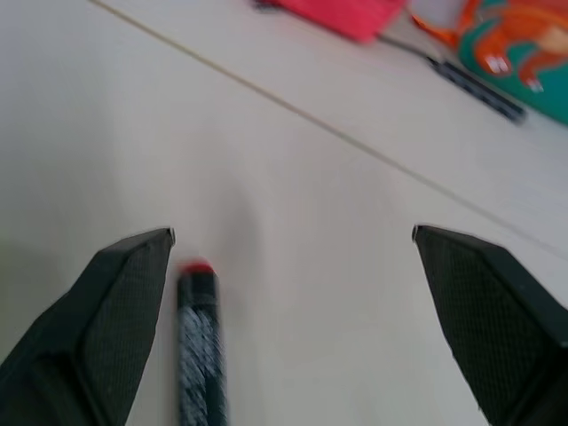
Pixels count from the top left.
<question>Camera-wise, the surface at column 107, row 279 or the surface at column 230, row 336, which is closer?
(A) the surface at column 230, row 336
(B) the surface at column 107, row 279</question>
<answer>(B) the surface at column 107, row 279</answer>
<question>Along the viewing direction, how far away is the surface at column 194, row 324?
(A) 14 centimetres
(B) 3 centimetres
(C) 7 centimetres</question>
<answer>(A) 14 centimetres</answer>
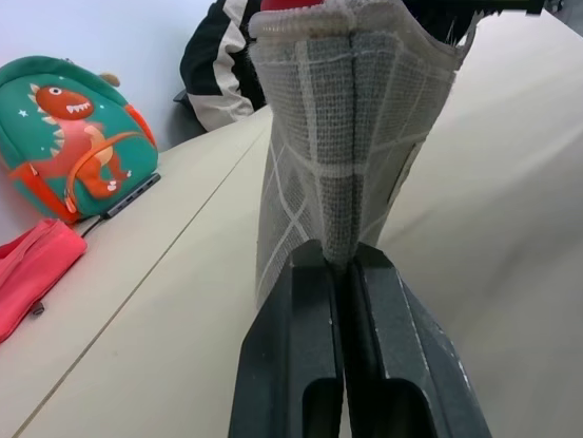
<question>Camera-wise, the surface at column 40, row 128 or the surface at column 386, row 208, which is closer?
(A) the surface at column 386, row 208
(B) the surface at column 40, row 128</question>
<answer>(A) the surface at column 386, row 208</answer>
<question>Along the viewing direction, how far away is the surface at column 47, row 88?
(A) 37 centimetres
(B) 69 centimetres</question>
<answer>(B) 69 centimetres</answer>
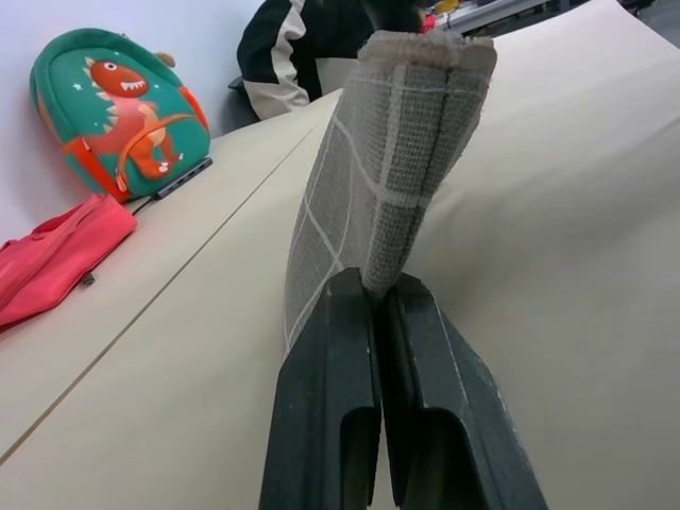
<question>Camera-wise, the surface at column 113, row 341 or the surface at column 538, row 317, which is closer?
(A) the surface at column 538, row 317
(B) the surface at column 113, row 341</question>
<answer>(A) the surface at column 538, row 317</answer>
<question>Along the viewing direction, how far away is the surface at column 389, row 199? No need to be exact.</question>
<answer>7 centimetres.</answer>
